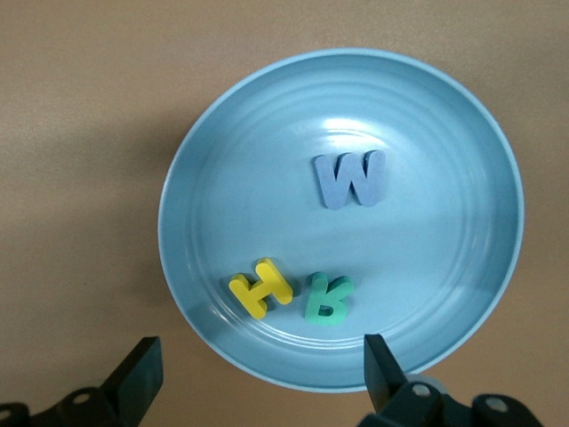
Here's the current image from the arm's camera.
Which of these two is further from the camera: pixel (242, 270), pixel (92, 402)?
pixel (242, 270)
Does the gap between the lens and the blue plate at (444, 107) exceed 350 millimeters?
no
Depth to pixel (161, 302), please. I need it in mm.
224 millimeters
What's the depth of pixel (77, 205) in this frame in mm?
205 millimeters
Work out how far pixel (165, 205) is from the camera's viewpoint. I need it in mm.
181 millimeters
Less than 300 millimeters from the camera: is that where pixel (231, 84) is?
yes
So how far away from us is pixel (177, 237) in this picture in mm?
192 millimeters
